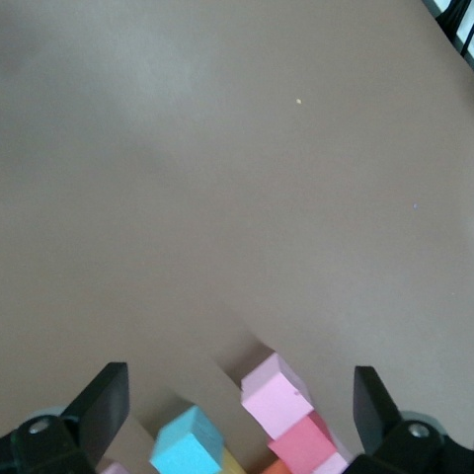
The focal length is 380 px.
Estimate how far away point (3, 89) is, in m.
0.44
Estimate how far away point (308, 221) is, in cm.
48.1
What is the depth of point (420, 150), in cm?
48.3
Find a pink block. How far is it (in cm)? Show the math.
Position in the image: (275, 395)
Endpoints: (253, 370), (296, 421)
Size in the image = √((296 − 253)² + (421 − 370)²) = 67 px
Actual size ≈ 8.1 cm
Distance from the camera = focal length × actual size / size in the image = 380 × 8.1 / 67 = 45.9 cm
